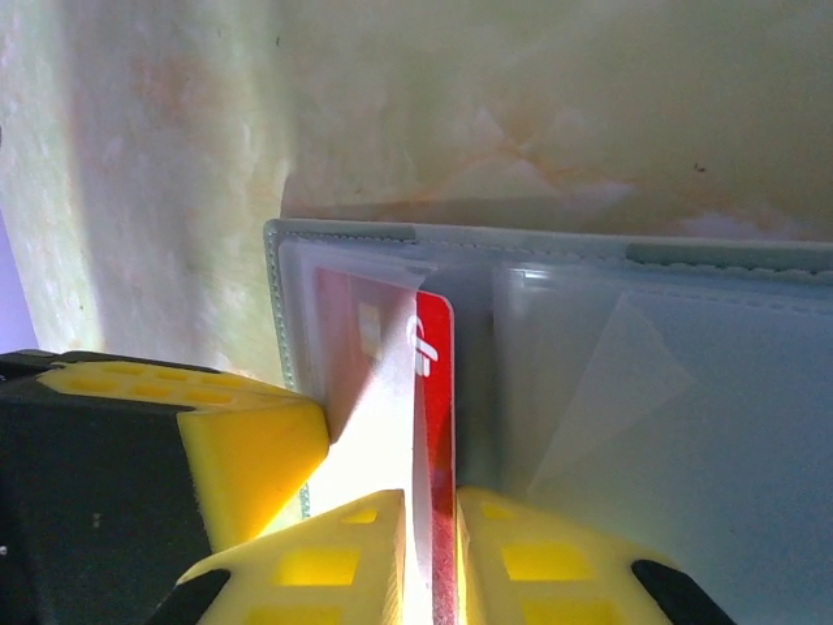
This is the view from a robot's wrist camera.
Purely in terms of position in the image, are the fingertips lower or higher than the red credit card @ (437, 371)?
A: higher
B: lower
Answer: B
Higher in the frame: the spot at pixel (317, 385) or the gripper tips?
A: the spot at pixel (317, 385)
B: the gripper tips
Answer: A
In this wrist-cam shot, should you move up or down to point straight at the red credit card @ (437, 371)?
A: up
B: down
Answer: A
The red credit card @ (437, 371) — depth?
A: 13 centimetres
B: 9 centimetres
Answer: B
